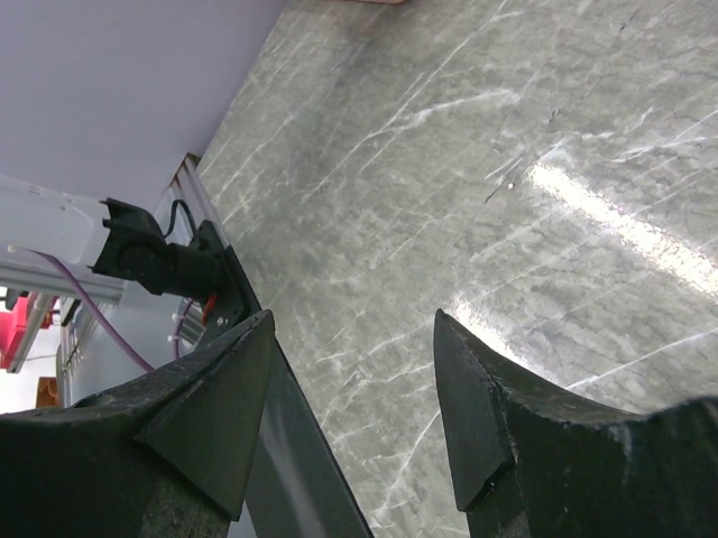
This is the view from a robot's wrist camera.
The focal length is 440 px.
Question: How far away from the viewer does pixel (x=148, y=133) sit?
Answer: 708 millimeters

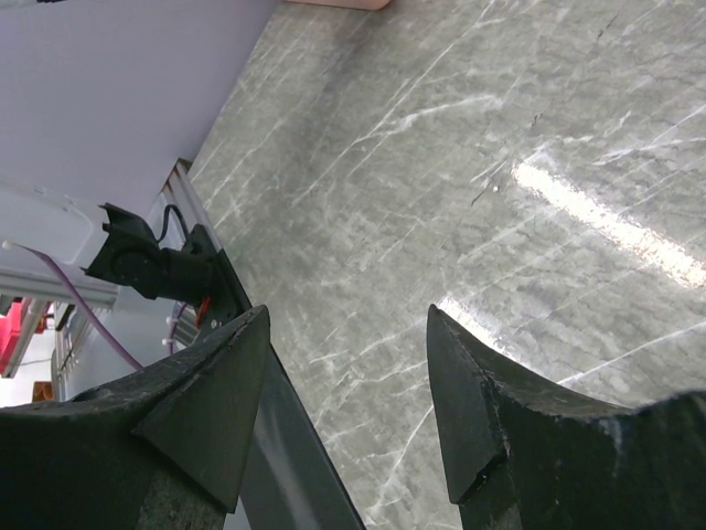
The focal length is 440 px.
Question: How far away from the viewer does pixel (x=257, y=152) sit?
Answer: 574 millimeters

